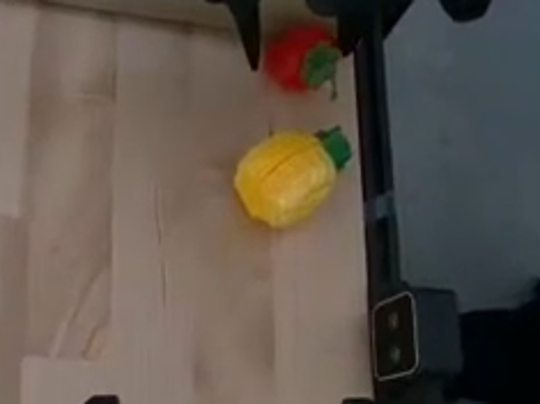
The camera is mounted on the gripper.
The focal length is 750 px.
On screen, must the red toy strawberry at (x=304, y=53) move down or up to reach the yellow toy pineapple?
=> Down.
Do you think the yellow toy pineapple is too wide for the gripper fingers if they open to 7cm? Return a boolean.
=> False
